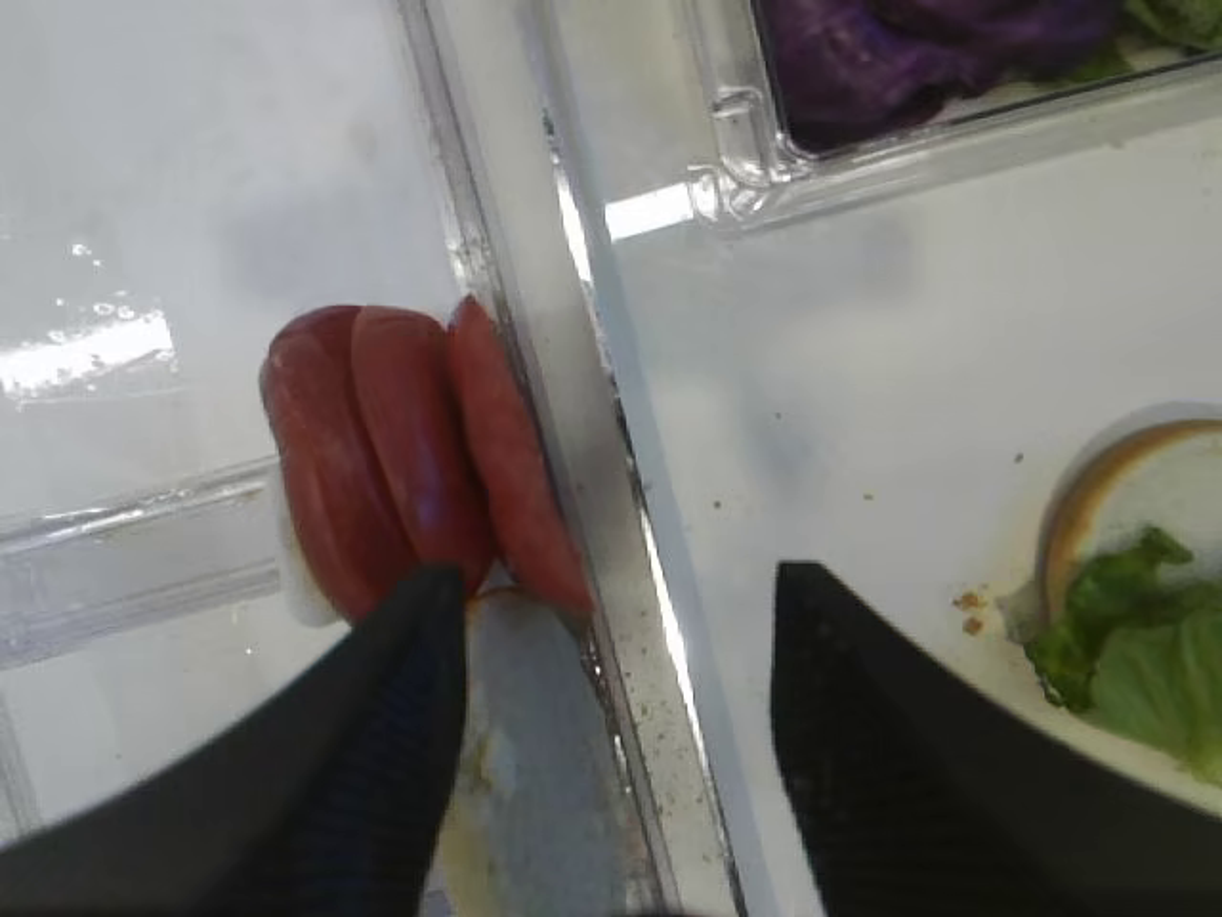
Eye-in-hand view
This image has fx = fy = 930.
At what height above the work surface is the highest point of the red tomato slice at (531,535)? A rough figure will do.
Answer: 0.06 metres.
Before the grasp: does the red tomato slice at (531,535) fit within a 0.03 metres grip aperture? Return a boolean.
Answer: True
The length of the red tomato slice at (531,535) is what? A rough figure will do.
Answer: 0.07 metres.
